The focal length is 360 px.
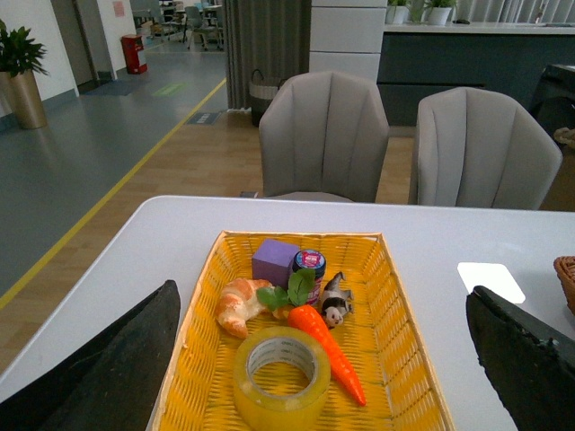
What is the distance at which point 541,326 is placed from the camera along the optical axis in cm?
8.0

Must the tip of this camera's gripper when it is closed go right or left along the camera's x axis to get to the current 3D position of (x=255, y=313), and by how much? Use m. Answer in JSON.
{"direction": "left", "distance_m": 0.052}

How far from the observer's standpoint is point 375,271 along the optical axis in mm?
562

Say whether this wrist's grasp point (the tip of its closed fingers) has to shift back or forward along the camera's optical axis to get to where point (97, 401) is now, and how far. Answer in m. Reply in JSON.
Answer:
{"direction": "back", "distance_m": 0.037}

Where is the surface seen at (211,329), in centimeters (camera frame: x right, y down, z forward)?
(-9.9, 14.4, 47.1)

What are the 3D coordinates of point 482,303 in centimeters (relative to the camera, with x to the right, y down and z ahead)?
(5.1, 2.2, 9.3)

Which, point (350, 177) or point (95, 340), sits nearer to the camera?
point (95, 340)

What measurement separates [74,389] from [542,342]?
91 millimetres

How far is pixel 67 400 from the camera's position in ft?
0.20

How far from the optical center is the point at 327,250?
1.968ft

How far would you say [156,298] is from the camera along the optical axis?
89 millimetres

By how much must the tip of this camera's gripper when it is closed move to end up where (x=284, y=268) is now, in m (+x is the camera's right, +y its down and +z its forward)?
(-0.013, 0.047, 0.417)

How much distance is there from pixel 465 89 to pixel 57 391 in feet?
4.29

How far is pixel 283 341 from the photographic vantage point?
43.1cm

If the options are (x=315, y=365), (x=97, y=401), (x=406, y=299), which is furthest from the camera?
(x=406, y=299)

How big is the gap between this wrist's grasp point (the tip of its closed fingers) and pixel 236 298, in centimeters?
39.8

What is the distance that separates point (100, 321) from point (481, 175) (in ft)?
3.63

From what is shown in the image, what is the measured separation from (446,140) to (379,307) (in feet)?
2.50

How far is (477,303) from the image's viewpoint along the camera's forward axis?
9.5cm

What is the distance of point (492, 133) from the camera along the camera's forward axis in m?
1.09

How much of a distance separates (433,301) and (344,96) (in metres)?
0.89

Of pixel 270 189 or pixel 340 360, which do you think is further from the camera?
pixel 270 189

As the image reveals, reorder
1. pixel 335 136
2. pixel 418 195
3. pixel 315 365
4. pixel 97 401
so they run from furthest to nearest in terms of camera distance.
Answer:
1. pixel 335 136
2. pixel 418 195
3. pixel 315 365
4. pixel 97 401

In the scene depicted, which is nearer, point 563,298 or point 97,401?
point 97,401

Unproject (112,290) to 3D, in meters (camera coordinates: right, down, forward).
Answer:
(-0.292, 0.117, 0.597)

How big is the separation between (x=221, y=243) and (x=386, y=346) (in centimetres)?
29.2

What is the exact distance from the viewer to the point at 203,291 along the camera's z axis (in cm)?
48.7
